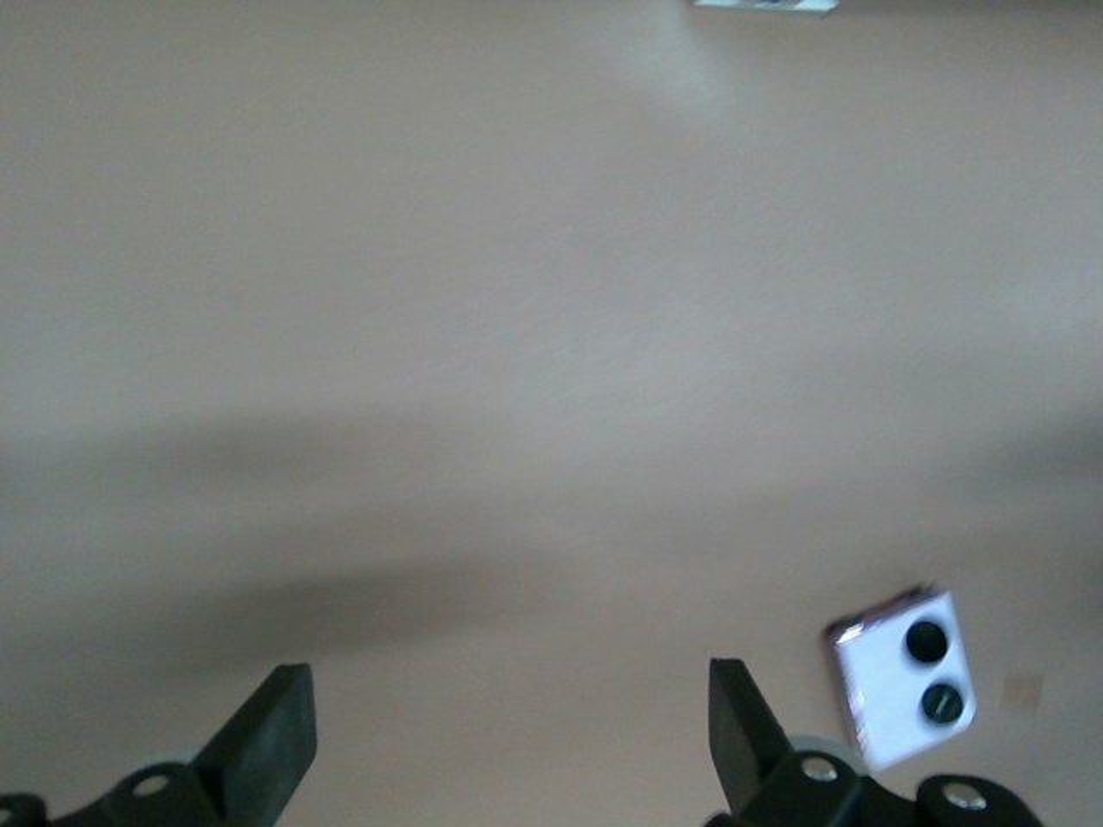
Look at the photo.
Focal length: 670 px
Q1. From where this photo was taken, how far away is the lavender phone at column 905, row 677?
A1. The camera sees the lavender phone at column 905, row 677 at a depth of 39.1 cm.

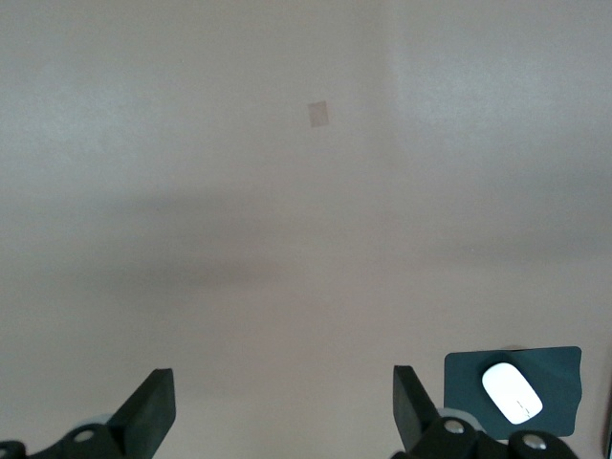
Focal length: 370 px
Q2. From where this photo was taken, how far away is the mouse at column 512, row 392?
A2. The camera sees the mouse at column 512, row 392 at a depth of 54.4 cm.

